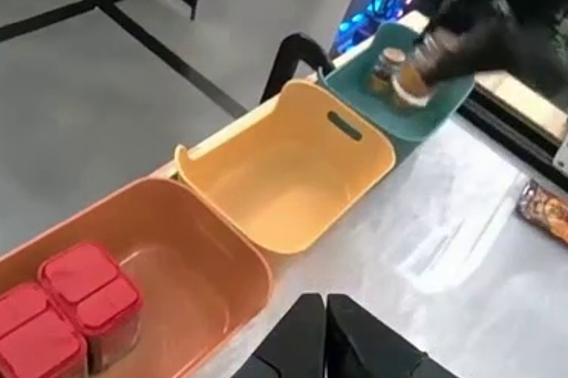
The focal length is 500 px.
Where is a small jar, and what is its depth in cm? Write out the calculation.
Pixel: (389, 61)
Opposite edges: (373, 92), (396, 49)
Size in the image = √((396 − 373)² + (92 − 49)²) = 49 px
Physical size ≈ 6.1 cm
Distance from the camera = focal length × physical size ÷ size in the image = 500 × 6.1 ÷ 49 = 62.2 cm
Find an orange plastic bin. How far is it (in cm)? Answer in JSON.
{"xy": [195, 267], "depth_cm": 44.0}
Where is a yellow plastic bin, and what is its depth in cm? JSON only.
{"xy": [287, 175], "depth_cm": 55.0}
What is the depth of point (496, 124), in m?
0.699
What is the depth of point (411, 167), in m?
0.618
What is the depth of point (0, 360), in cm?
29.3
